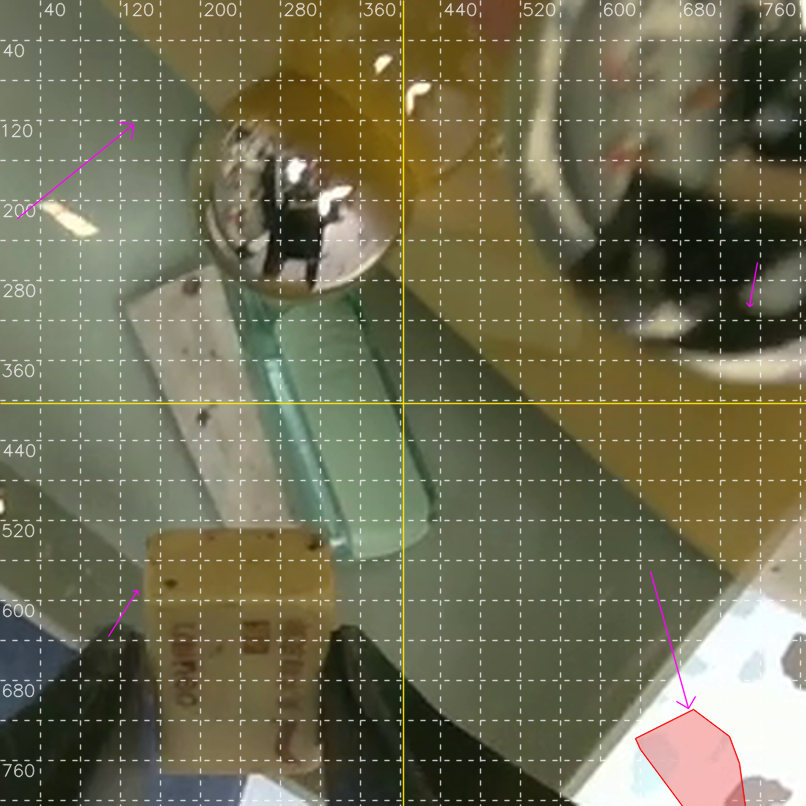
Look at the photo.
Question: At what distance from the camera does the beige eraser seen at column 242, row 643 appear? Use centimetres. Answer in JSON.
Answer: {"value_cm": 13.3}

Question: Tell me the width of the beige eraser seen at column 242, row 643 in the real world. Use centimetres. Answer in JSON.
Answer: {"value_cm": 2.1}

